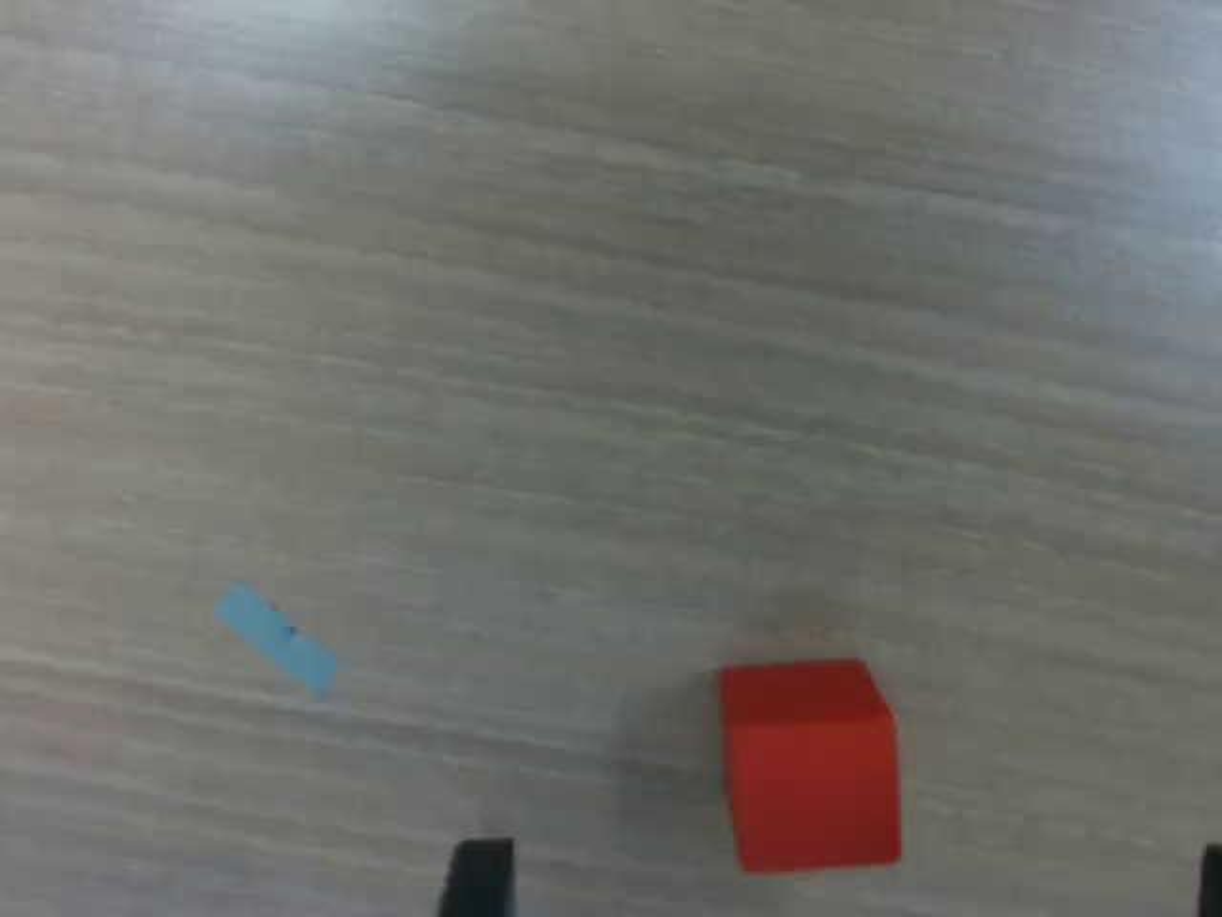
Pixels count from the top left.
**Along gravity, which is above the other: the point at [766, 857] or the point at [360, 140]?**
The point at [766, 857] is higher.

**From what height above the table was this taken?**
It's 19.4 cm up.

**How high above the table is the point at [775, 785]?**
Its height is 2.6 cm.

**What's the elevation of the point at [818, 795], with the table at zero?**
Its height is 2.6 cm.

